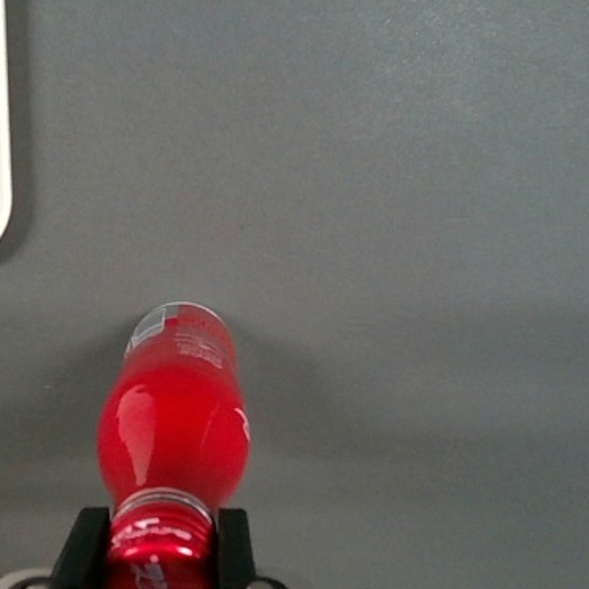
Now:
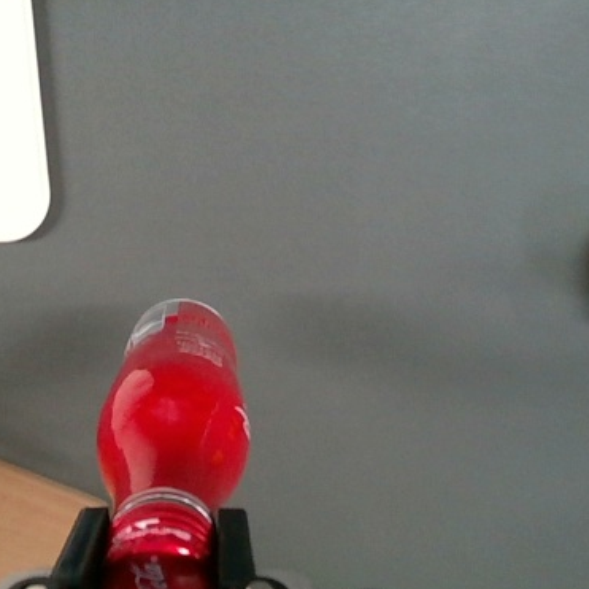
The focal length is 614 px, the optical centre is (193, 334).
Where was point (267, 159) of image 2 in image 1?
[339, 166]
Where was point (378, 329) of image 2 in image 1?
[482, 423]
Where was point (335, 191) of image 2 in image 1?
[436, 219]
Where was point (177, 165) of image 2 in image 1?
[203, 168]
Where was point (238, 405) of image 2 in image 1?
moved
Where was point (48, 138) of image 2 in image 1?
[11, 116]
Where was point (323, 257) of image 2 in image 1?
[410, 316]
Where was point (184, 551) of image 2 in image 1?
moved
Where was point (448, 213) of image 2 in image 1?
out of view
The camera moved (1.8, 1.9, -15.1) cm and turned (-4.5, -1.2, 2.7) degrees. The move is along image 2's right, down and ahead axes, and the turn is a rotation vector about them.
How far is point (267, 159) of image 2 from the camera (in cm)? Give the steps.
Same point in image 1: (339, 166)
Lens distortion: small
Corrected for the turn = (339, 166) rotated by (4.5, 1.2, -2.7) degrees = (347, 105)
Disparity in x = 347 - 267 = 80 px
Pixels from centre = 347 - 193 = 154 px
Depth = (focal length * move right - pixels from centre * move ahead) / disparity = (614 * 1.8 - 154 * (-15.1)) / 80 = (1105.2 - (-2325.4)) / 80 = 3430.6 / 80 = 42.9 cm
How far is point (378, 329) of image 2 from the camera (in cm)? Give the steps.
Same point in image 1: (482, 423)
Lens distortion: small
Corrected for the turn = (482, 423) rotated by (4.5, 1.2, -2.7) degrees = (498, 361)
Disparity in x = 498 - 378 = 120 px
Pixels from centre = 498 - 193 = 305 px
Depth = (focal length * move right - pixels from centre * move ahead) / disparity = (614 * 1.8 - 305 * (-15.1)) / 120 = (1105.2 - (-4605.5)) / 120 = 5710.7 / 120 = 47.6 cm
